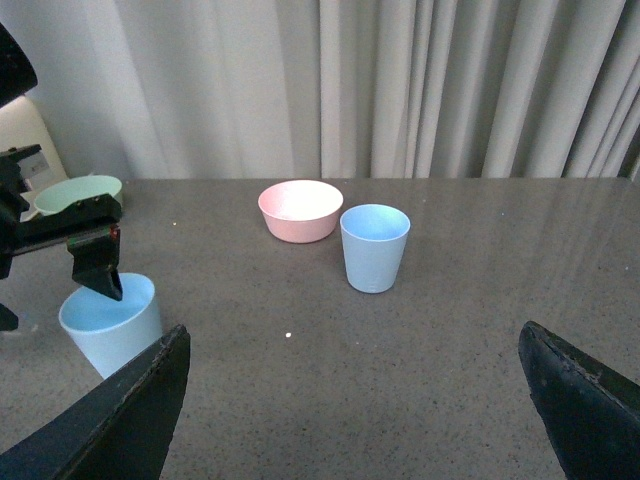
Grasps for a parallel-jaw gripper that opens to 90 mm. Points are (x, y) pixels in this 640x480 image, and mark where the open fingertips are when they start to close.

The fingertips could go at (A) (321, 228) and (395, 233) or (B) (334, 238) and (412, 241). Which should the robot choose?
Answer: B

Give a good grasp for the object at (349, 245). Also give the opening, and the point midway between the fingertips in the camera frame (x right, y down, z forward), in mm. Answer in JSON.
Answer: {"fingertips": [[334, 240], [412, 246]], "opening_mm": 90, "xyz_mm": [61, -1, 460]}

